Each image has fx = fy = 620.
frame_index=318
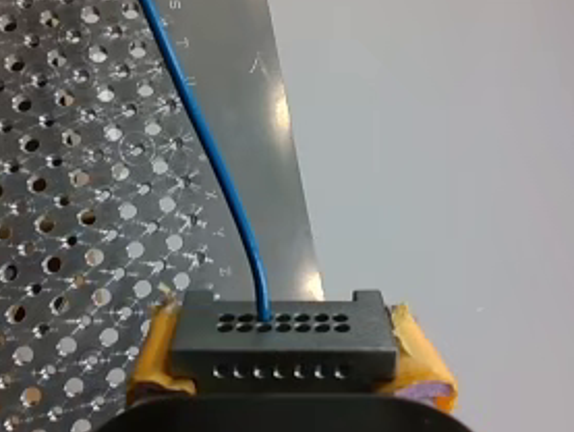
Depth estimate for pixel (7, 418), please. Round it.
Somewhere near 29 centimetres.

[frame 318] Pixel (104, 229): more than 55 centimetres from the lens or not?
no

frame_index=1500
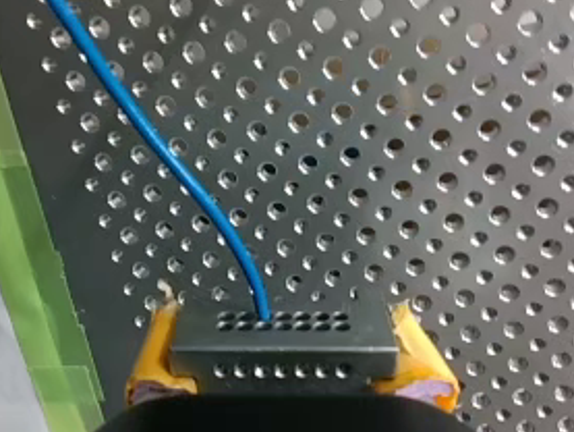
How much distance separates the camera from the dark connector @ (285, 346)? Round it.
The camera is 11 centimetres from the dark connector @ (285, 346).

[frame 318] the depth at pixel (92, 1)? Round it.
Its depth is about 32 centimetres.

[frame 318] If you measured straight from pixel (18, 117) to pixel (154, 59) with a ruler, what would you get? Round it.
Around 7 centimetres, point to point.

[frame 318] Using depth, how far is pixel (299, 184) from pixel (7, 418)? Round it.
The distance is about 18 centimetres.

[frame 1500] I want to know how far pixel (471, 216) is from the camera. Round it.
About 29 centimetres.

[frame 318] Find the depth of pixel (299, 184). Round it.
Roughly 33 centimetres from the viewpoint.

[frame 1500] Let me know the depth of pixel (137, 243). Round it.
32 centimetres from the camera.

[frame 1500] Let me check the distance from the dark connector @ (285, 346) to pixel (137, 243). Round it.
Roughly 22 centimetres in a straight line.

